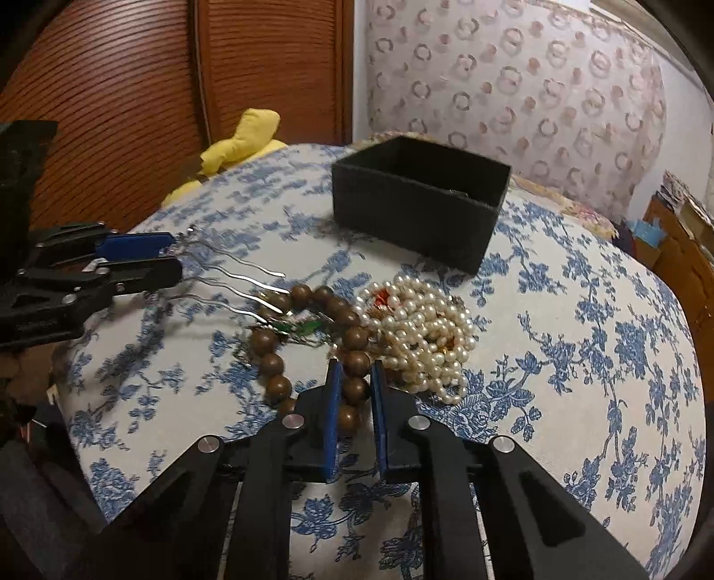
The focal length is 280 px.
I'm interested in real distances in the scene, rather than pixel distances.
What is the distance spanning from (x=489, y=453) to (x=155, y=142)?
944mm

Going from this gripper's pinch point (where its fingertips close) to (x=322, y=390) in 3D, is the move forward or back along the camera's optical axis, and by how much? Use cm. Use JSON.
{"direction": "back", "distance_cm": 3.4}

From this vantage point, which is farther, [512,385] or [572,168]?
[572,168]

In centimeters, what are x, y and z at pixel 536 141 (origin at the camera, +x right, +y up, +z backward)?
(125.3, 110.9, -136.1)

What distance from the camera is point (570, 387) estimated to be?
125 mm

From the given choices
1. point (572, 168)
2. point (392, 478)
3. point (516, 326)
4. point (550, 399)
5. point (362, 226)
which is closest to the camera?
point (392, 478)

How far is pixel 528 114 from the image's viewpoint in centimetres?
126.6

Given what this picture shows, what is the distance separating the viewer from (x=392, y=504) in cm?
9.4

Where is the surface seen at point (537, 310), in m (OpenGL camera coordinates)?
(0.131, -0.007, -0.166)

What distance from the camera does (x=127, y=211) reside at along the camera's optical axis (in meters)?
0.572

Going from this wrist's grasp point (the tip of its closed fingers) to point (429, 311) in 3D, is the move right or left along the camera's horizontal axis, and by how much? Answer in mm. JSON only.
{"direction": "right", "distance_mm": 39}

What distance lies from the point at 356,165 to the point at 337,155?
176mm

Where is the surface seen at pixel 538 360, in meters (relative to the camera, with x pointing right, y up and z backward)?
(0.113, -0.036, -0.140)

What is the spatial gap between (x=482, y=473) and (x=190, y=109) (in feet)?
3.272

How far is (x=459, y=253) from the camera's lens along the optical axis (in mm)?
182

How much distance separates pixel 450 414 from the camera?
4.83 inches

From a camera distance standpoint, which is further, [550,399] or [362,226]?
[362,226]

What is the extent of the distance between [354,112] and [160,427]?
237.8 centimetres

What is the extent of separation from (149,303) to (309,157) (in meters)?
0.303

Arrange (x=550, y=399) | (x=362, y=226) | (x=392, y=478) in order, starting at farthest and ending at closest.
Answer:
(x=362, y=226)
(x=550, y=399)
(x=392, y=478)

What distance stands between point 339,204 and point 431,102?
2.051 m

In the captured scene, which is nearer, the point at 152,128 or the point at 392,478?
the point at 392,478

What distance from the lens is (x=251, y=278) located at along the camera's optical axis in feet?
0.617

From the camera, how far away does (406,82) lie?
1.570 meters

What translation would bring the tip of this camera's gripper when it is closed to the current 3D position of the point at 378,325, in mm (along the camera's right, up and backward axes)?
(11, 23, -22)

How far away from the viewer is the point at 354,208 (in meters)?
0.208

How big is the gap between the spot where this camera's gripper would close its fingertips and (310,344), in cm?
3.7
